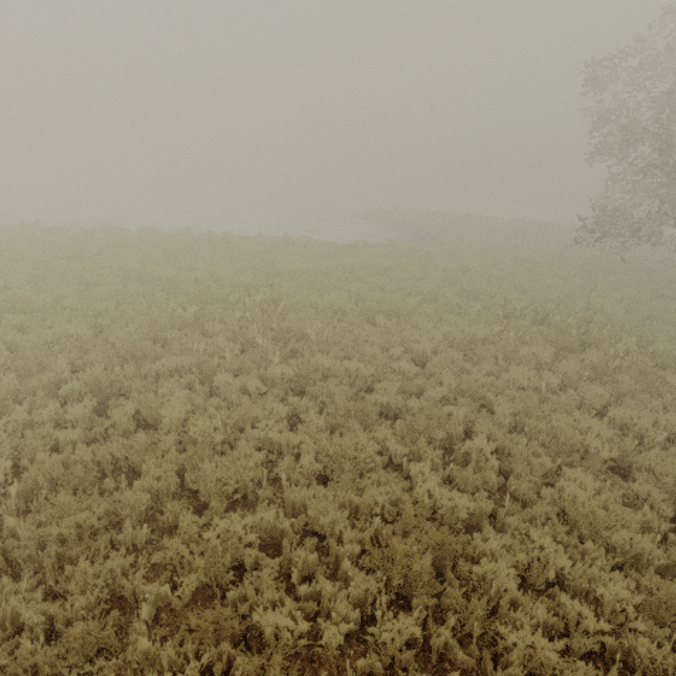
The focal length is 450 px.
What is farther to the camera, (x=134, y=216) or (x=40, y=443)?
(x=134, y=216)

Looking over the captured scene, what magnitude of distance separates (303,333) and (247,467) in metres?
5.30

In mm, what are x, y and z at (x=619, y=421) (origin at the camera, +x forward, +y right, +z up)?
(9852, 5583, -1629)

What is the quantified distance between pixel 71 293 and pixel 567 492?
1250cm

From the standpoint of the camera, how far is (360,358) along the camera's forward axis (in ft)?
35.8

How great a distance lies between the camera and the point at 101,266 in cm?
1579

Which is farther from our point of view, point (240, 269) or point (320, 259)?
point (320, 259)

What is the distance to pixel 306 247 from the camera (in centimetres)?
2143

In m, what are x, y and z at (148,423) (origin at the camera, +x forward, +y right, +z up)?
(7.97, -3.44, -1.54)

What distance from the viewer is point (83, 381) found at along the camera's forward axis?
8053 millimetres

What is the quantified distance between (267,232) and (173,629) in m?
24.4

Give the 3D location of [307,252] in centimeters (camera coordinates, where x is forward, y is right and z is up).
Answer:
(2055, -146, 397)

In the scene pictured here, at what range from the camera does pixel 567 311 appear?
52.5ft

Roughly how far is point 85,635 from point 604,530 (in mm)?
6447

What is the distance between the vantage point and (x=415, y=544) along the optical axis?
6047 mm

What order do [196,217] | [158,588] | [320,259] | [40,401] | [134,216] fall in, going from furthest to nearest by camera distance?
[196,217]
[134,216]
[320,259]
[40,401]
[158,588]

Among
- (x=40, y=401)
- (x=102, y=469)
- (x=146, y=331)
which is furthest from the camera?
(x=146, y=331)

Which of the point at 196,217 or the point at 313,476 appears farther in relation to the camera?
the point at 196,217

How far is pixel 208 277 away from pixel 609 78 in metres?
22.3

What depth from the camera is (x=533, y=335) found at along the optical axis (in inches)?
507

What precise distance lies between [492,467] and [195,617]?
203 inches

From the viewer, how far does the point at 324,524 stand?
19.6ft

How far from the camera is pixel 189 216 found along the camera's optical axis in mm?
30081
